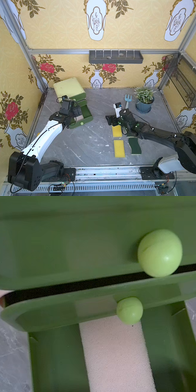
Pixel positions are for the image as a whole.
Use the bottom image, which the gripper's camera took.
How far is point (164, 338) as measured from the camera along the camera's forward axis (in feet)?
0.931

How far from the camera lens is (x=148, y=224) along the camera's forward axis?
3.78 inches

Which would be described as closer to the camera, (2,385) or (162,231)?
(162,231)

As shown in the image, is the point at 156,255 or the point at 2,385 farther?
the point at 2,385

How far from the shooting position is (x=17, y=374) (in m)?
0.254

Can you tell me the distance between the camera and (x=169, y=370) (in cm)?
26.9

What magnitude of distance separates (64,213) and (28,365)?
0.738ft

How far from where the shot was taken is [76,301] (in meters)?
0.150

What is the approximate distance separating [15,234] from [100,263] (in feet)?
0.152

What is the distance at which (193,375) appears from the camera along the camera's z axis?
24.7 centimetres

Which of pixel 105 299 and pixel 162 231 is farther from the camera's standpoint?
pixel 105 299

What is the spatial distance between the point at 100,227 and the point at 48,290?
6.2 centimetres

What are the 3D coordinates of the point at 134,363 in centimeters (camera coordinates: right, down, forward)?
(4.1, 7.2, 21.4)

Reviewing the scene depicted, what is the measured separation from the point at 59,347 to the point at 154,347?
133 millimetres

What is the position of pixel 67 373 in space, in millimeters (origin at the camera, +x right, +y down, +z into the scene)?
(-37, 96, 256)

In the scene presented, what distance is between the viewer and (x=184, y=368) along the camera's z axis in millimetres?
264

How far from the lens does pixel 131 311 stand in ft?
0.549

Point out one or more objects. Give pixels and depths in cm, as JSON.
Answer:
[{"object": "pale pink sponge", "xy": [118, 367], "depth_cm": 21.2}]
